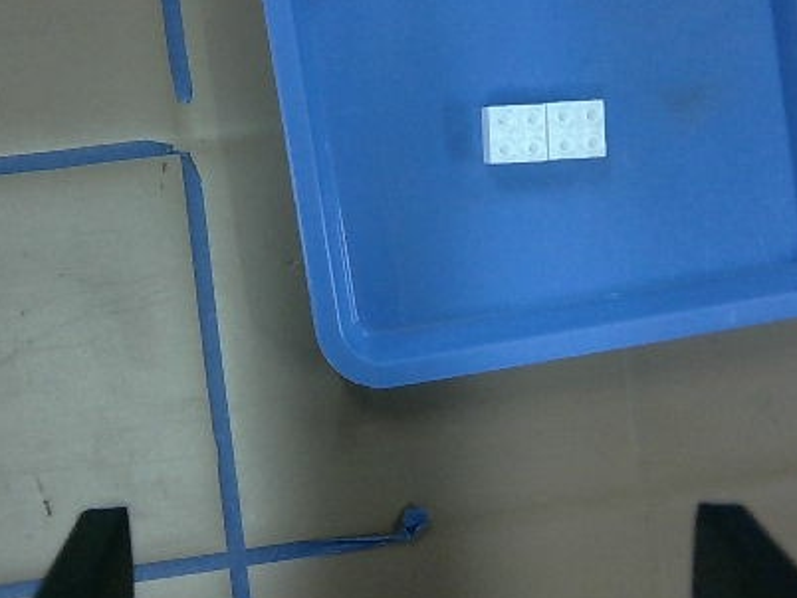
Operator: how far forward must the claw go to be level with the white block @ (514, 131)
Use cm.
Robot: ~35.6 cm
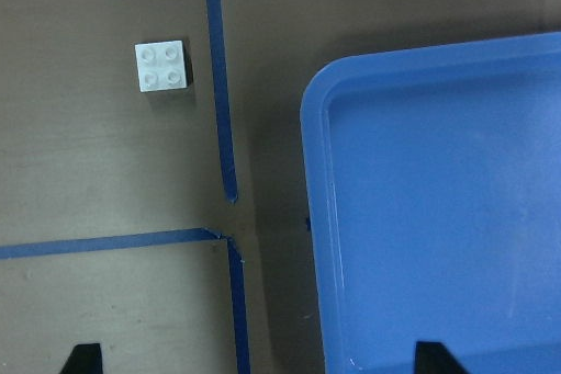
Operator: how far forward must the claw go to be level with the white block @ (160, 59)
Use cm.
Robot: ~19.4 cm
